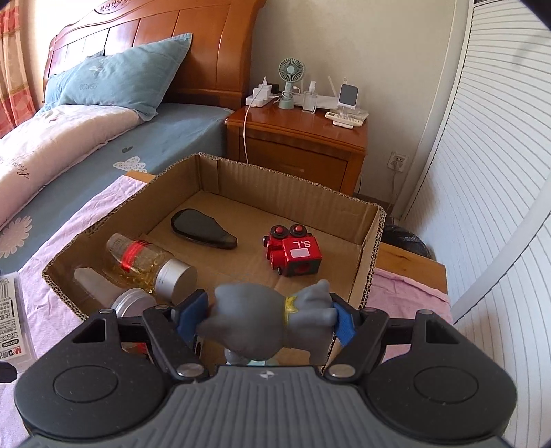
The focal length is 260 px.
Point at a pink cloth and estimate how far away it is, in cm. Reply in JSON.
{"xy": [400, 296], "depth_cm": 26.7}
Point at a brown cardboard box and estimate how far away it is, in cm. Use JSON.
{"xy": [247, 200], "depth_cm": 34.1}
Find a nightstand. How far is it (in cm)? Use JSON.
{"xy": [299, 143], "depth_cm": 77.6}
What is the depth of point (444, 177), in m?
0.783
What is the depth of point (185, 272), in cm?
20.8
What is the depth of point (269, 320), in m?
0.115
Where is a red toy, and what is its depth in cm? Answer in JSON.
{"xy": [293, 252], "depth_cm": 25.1}
